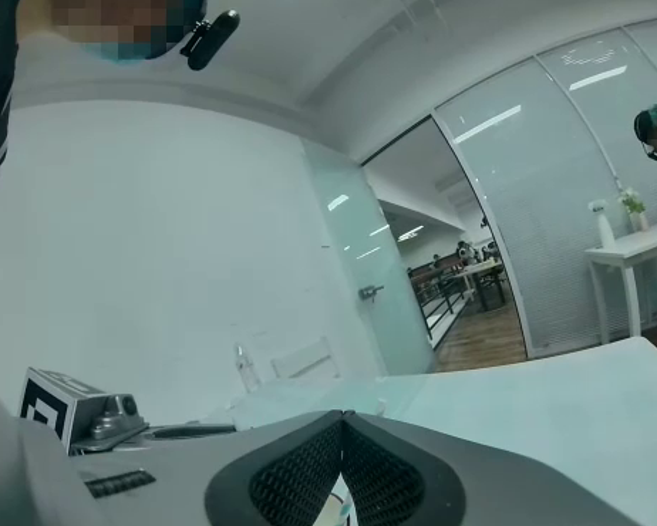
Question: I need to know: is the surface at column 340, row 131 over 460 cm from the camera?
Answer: no

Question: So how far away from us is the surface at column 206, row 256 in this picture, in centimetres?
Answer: 92.6 cm

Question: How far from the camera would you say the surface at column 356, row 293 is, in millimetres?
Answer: 1472 mm

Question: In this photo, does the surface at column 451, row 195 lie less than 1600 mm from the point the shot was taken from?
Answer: no

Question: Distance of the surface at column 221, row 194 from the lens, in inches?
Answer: 43.4 in

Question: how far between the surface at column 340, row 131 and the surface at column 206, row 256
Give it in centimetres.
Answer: 213.0 cm

